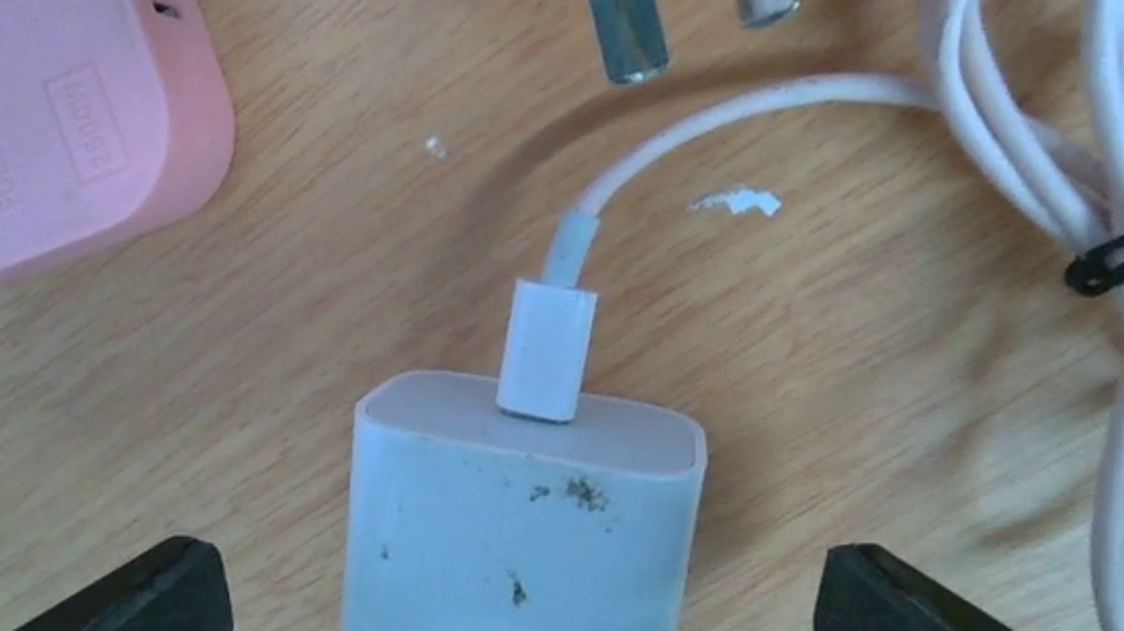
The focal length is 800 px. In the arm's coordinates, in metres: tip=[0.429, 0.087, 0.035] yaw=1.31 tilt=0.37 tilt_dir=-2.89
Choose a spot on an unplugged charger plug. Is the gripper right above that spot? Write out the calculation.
Unplugged charger plug: pixel (521, 572)
Going straight down, the gripper lands at: (522, 583)
Offset right in the image ≈ 0.001 m
Offset up in the image ≈ 0.003 m
Image right, in the arm's axes = (cos(yaw), sin(yaw)) = (cos(1.31), sin(1.31)) = (0.258, 0.966)
Image up, in the arm's axes = (-sin(yaw), cos(yaw)) = (-0.966, 0.258)
Move = offset right * image right + offset up * image up = 0.001 * (0.258, 0.966) + 0.003 * (-0.966, 0.258) = (-0.003, 0.002) m
Target = tip + move = (0.429, 0.087) + (-0.003, 0.002) = (0.426, 0.089) m
Distance to move = sqrt((-0.003)^2 + 0.002^2) = 0.004 m
Lined up (within 0.02 m)? 0.004 < 0.02, so yes
